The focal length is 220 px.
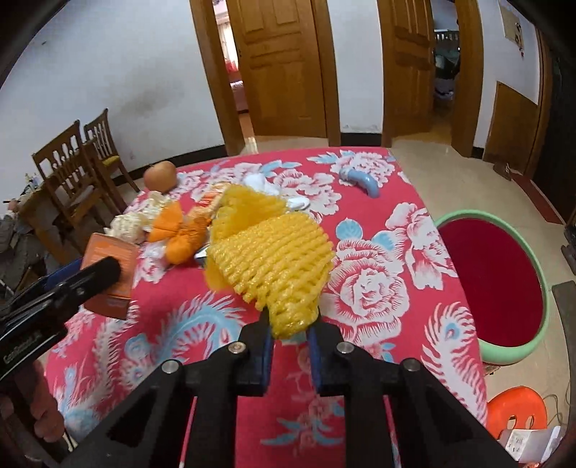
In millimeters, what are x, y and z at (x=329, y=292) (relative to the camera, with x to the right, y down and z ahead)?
(37, 39, 199)

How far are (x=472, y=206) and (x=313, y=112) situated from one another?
1476 mm

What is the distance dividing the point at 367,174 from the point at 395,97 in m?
1.907

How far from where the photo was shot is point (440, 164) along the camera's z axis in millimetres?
1379

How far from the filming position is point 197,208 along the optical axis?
287 millimetres

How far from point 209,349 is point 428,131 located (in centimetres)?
282.3

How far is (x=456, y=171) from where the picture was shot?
1303 mm

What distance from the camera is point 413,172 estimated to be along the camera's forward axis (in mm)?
1315

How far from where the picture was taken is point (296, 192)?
31.2cm

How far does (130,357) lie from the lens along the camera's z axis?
6.55 inches

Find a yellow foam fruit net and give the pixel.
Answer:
[274, 259]

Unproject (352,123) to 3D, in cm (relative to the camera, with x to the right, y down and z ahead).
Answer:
(50.7, -101.1, 150.4)

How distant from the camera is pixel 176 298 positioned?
213mm

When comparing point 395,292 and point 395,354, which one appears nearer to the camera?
point 395,354

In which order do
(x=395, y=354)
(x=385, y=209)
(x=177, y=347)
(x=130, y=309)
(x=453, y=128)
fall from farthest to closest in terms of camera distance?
(x=453, y=128) → (x=385, y=209) → (x=130, y=309) → (x=177, y=347) → (x=395, y=354)

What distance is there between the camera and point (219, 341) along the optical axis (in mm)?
177

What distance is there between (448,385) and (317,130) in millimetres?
2046

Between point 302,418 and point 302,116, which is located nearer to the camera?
point 302,418
